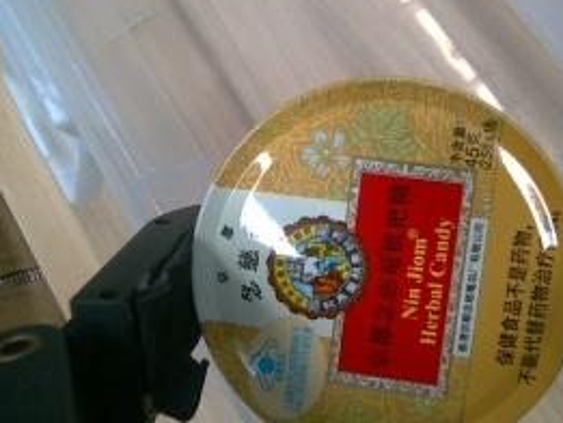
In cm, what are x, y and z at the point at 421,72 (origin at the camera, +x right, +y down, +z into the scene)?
(6.9, -6.8, 22.2)

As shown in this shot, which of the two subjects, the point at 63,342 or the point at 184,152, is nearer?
the point at 63,342

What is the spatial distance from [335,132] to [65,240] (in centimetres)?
21.0

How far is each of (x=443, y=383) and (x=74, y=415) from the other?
0.06 meters

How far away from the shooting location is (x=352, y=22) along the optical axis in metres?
0.23

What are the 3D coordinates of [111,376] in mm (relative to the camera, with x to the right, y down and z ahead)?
(-24, 23, 70)

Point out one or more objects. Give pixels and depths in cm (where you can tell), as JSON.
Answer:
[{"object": "tin", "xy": [387, 273], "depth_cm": 7.8}, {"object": "clear box", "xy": [203, 70]}]

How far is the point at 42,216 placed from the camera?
25.5cm

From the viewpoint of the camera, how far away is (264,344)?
0.271 ft

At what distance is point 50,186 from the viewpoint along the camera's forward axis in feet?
0.84

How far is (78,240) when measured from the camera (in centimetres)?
24.9

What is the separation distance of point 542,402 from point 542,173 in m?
0.17

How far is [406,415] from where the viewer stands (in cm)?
7.8

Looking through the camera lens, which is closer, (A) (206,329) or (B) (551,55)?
(A) (206,329)

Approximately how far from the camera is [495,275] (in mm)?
74

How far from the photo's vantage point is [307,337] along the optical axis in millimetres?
81

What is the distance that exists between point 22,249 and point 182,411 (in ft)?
0.84

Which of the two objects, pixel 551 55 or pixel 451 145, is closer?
pixel 451 145
